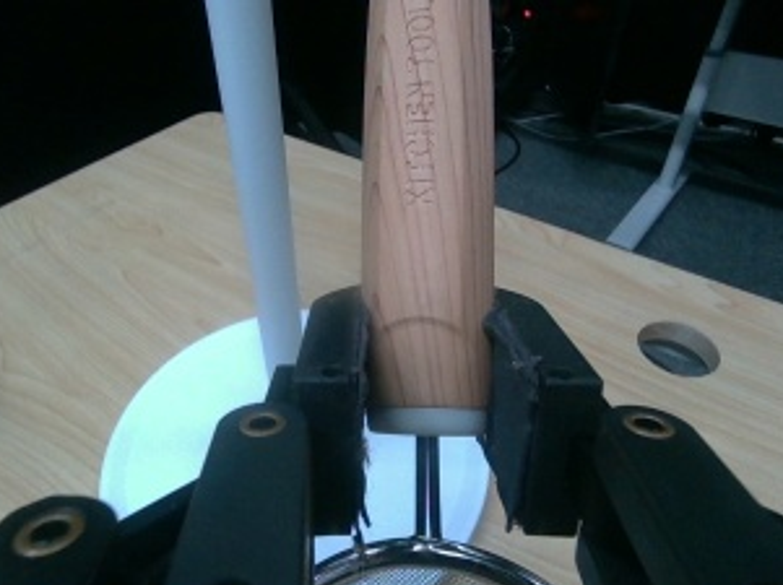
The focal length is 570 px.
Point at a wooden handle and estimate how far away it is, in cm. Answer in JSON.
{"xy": [430, 63], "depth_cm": 9.4}
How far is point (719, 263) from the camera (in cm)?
131.7
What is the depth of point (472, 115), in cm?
9.6
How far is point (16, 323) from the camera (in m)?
0.405
